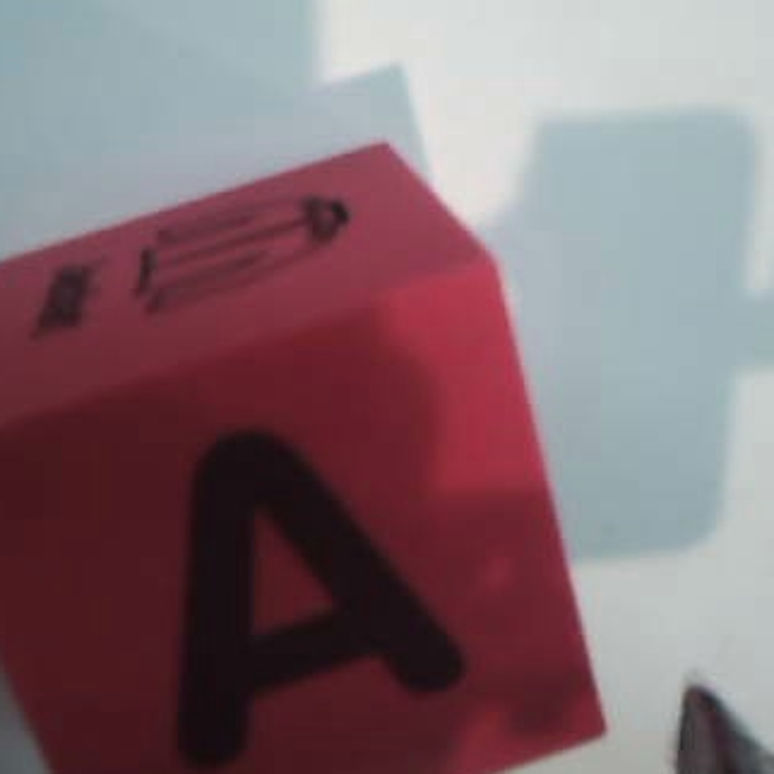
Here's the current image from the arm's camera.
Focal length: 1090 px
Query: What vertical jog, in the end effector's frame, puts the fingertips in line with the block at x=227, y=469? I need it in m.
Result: up 0.021
